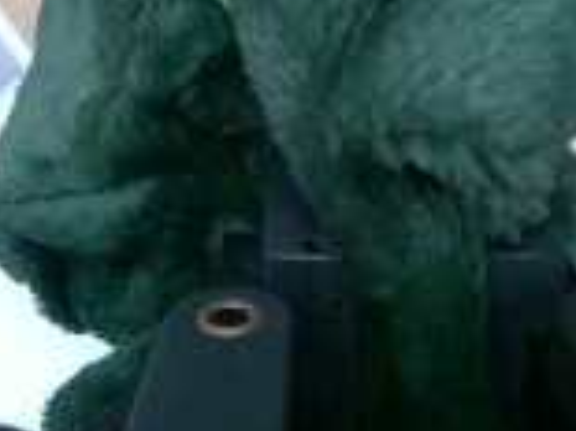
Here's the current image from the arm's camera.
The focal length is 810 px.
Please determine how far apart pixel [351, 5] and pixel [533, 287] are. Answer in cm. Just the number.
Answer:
3.3
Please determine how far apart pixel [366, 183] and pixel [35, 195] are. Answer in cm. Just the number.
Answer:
6.4
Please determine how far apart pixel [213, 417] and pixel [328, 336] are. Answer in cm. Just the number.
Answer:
2.1
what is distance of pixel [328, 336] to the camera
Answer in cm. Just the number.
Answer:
8.1
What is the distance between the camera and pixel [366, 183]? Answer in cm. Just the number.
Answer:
8.0
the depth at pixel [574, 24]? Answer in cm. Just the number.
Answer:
7.4
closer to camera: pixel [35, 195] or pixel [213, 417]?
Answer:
pixel [213, 417]
